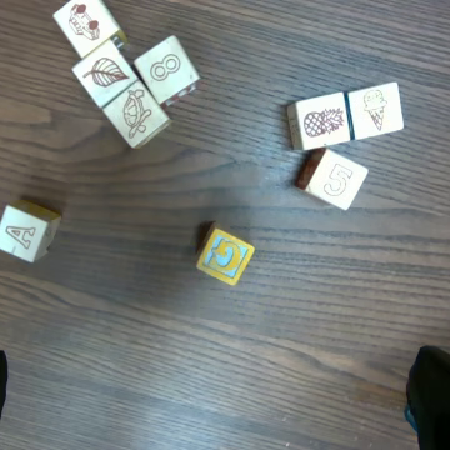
Suppose the ice-cream cube at column 376, row 110 gets towed away from the yellow cube at column 225, row 253. Which side of the ice-cream cube at column 376, row 110 is at the back, left or right? -> Left
In which direction, left or right, would the pineapple cube at column 319, row 123 travel across the frame if it were brought toward the middle? -> Left
Which side of the frame should the arm head for if it wants to avoid the ice-cream cube at column 376, row 110: right or left? -> Left
If I crop a thin strip at a time from the right side, which of the pineapple cube at column 319, row 123 or the yellow cube at column 225, row 253 stays in the picture longer? -> The yellow cube
